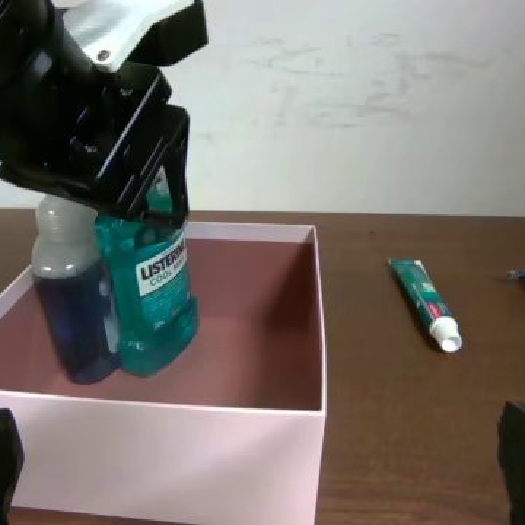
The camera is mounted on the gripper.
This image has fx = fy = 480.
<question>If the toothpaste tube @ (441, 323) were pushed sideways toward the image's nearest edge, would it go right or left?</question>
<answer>Right</answer>
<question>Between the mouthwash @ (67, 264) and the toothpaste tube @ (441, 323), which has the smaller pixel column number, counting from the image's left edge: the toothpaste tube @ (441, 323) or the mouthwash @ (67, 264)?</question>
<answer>The mouthwash</answer>
